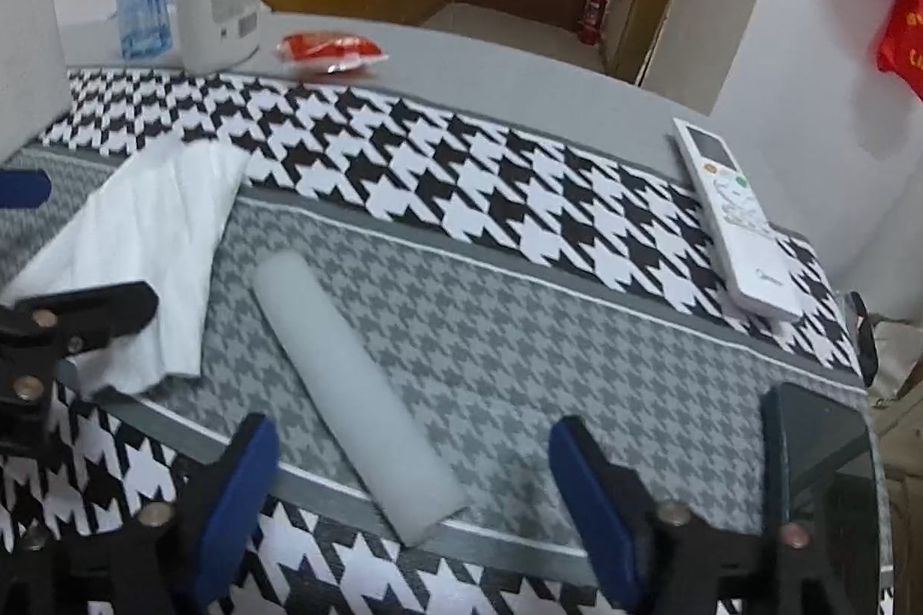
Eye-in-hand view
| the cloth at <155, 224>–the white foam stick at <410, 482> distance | 14.1cm |
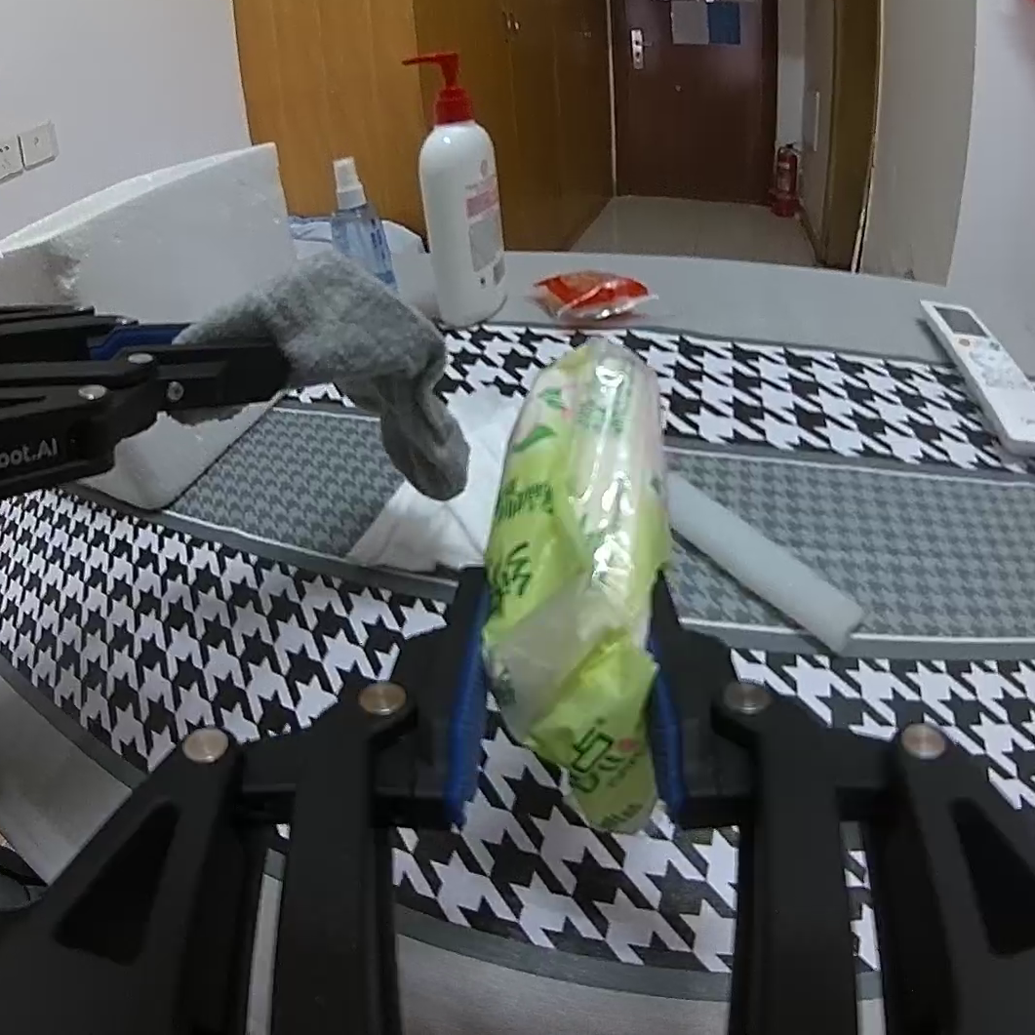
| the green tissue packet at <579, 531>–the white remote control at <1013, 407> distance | 31.7cm |
